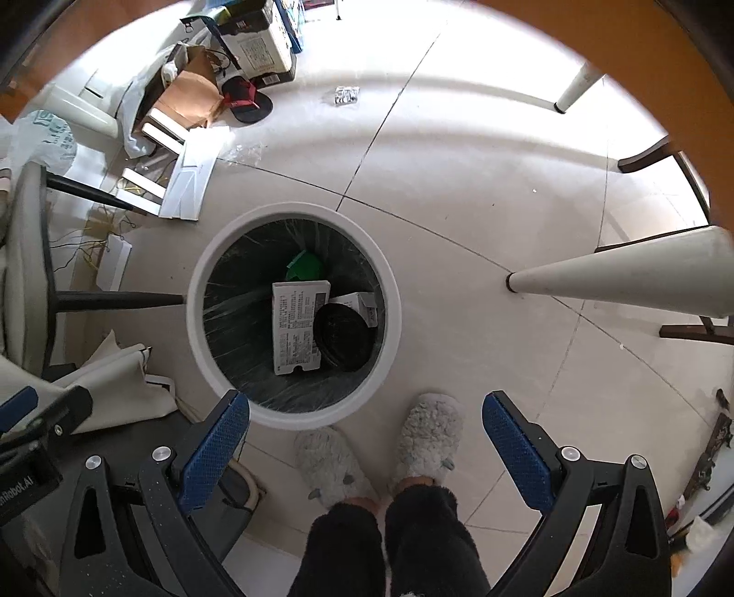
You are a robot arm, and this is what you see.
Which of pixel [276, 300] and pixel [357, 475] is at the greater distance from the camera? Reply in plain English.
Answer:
Pixel [357, 475] is more distant.
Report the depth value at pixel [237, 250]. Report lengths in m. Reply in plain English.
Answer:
That's 0.308m.
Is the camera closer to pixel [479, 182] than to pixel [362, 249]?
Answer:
No
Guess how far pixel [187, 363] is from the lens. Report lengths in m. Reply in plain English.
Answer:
Roughly 0.557m.
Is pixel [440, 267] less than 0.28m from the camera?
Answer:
No
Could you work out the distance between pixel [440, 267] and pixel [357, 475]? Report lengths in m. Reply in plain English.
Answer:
About 0.420m, straight-line.
